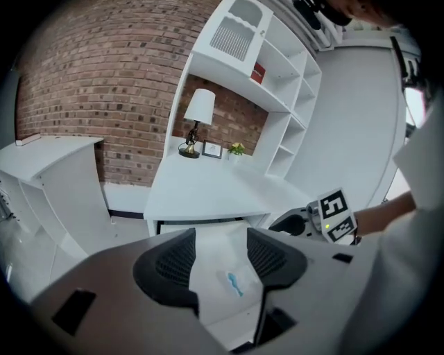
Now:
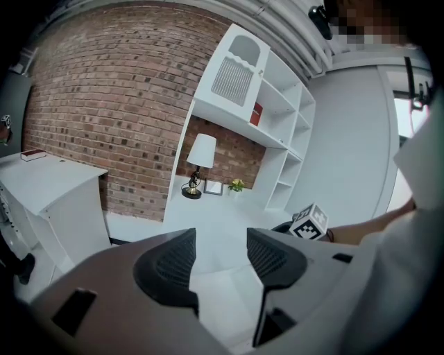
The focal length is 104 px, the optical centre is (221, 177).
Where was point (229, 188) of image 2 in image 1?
[229, 151]
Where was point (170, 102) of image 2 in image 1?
[167, 63]
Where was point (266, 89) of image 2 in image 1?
[269, 50]
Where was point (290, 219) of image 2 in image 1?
[290, 187]
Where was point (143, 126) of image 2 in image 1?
[138, 89]
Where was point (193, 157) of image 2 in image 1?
[191, 112]
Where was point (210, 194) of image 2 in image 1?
[209, 156]
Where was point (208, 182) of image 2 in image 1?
[207, 144]
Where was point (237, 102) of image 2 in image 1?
[237, 57]
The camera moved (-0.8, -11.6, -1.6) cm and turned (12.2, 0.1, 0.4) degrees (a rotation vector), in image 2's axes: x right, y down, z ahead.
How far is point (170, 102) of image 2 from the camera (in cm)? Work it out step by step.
Same point in image 1: (167, 63)
Lens distortion: too large to triangulate
Depth ≈ 60.2 cm
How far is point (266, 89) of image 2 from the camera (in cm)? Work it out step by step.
Same point in image 1: (269, 50)
Lens distortion: too large to triangulate
Depth ≈ 54.4 cm
